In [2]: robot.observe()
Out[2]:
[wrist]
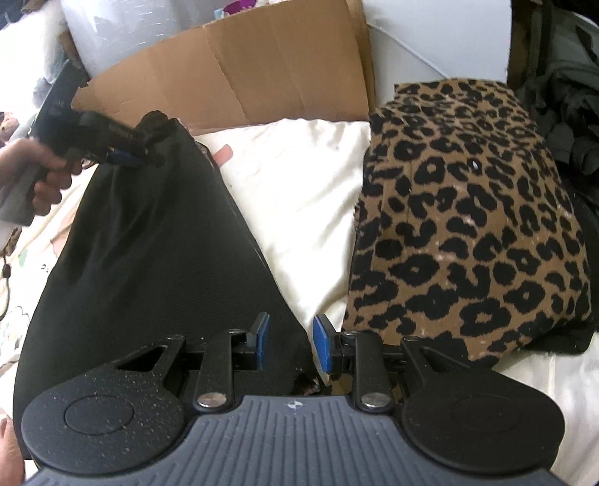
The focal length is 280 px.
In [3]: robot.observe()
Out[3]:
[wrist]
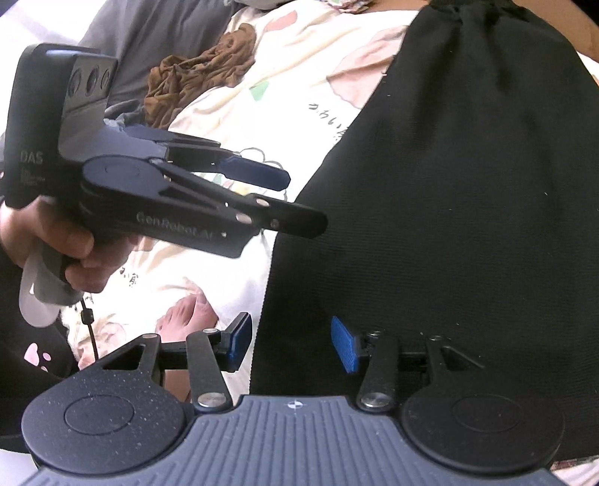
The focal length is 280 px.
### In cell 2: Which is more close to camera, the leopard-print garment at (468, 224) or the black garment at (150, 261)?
The leopard-print garment is closest.

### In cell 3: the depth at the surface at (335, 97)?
Approximately 12.5 inches.

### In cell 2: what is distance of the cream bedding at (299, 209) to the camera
The depth is 10.9 inches.

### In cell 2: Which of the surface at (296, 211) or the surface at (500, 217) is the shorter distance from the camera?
Looks like the surface at (500, 217).

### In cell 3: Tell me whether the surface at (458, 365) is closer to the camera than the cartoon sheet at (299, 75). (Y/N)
Y

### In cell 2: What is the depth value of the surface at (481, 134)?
About 7.6 inches from the camera.

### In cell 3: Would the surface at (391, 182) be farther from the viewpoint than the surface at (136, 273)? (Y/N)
N

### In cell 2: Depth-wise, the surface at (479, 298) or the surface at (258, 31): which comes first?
The surface at (479, 298) sits closer.

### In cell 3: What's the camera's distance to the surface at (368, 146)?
About 9.6 inches from the camera.

